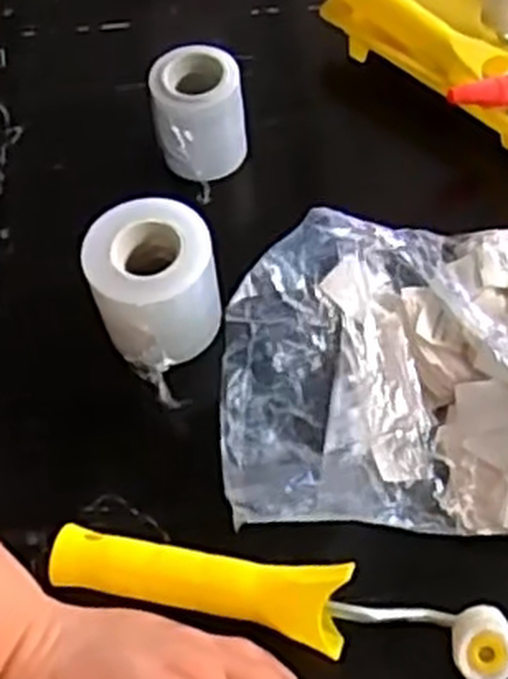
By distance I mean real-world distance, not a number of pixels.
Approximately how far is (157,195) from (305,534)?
7.23 inches

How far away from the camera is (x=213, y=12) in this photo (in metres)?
0.645

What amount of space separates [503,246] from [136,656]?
0.889 feet

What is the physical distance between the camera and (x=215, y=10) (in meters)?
0.646

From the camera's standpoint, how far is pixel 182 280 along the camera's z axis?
1.478 ft

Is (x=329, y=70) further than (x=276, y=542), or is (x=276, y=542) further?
(x=329, y=70)

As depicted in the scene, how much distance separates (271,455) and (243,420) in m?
0.023

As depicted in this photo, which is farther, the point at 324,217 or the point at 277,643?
the point at 324,217

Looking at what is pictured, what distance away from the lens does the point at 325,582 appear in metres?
0.414

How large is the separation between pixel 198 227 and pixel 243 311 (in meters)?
0.050

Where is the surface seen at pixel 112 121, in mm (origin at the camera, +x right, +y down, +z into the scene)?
(-90, -140, 593)

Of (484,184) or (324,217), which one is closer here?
(324,217)

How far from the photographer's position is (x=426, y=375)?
1.548ft

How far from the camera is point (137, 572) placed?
433mm

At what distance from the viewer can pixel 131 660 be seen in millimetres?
378

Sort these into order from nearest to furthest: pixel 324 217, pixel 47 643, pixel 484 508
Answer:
pixel 47 643, pixel 484 508, pixel 324 217

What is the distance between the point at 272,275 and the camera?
486 millimetres

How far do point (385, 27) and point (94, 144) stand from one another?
0.199 metres

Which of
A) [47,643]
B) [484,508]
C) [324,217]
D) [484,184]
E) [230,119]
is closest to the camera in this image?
[47,643]

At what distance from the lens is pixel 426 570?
1.410 feet

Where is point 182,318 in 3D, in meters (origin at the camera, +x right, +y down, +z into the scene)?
(-0.036, -0.011, 0.469)

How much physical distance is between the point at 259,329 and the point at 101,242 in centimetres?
9.2

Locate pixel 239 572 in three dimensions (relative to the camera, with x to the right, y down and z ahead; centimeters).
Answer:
(-0.6, 10.2, 42.4)
